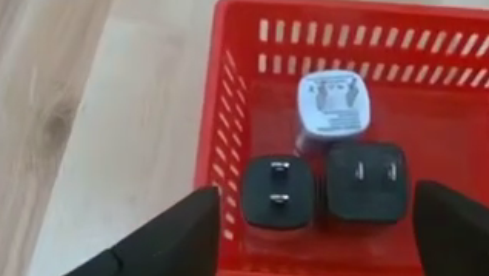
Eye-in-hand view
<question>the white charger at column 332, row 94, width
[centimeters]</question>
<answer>Maybe 3.0 centimeters.</answer>
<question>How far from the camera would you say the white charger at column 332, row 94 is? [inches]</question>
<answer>It's 8.4 inches away.</answer>
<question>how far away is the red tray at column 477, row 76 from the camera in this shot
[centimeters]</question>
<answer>24.1 centimeters or so.</answer>
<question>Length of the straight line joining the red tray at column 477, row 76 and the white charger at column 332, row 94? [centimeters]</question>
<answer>About 7.9 centimeters apart.</answer>
